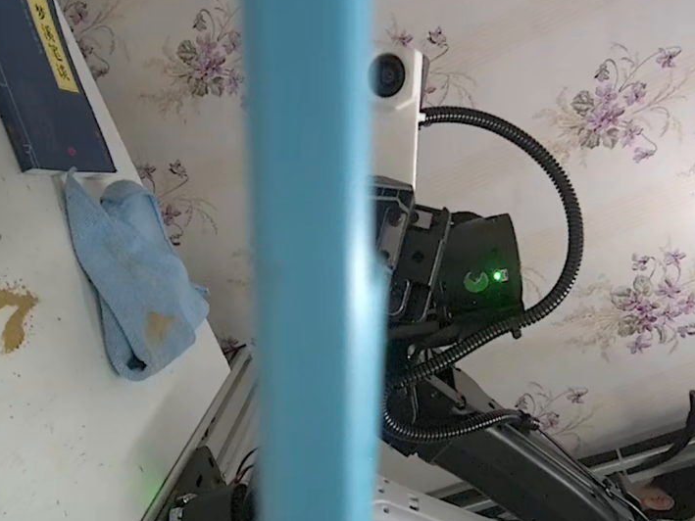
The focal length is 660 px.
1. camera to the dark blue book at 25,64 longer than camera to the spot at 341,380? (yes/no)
Yes
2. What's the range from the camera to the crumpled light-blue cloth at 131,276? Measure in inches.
23.6 inches
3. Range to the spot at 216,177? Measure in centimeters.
82.2 centimeters
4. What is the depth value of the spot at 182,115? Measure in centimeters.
80.7 centimeters
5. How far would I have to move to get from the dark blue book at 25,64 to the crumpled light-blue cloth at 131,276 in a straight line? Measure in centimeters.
19.6 centimeters
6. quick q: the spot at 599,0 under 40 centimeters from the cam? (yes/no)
No
